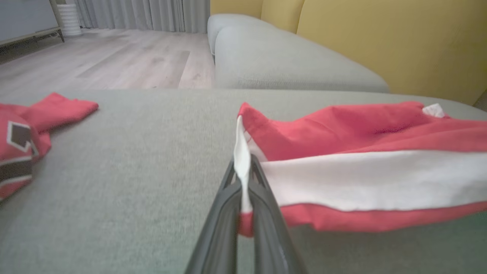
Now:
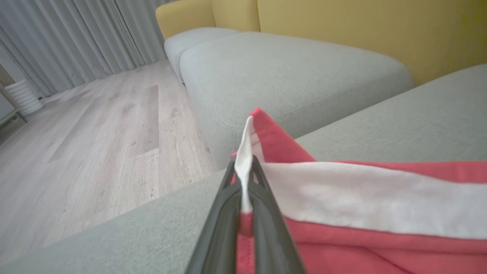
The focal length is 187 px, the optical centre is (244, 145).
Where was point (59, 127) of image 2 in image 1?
[92, 55]
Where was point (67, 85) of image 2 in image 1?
[108, 24]
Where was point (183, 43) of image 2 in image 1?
[226, 21]
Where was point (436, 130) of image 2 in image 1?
[362, 98]
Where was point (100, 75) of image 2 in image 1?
[141, 26]
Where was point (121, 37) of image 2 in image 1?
[173, 0]
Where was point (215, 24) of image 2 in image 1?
[260, 17]
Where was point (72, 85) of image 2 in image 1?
[113, 26]
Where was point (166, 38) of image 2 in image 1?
[212, 14]
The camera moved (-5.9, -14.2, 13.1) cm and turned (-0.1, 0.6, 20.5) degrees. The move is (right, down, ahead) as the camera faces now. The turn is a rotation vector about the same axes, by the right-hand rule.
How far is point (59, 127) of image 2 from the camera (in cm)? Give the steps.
Match in image 1: (92, 55)
Lens distortion: too large to triangulate
Depth by eye ~ 153.1 cm
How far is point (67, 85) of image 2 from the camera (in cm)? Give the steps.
Match in image 1: (108, 24)
Lens distortion: too large to triangulate
Depth by eye ~ 265.8 cm
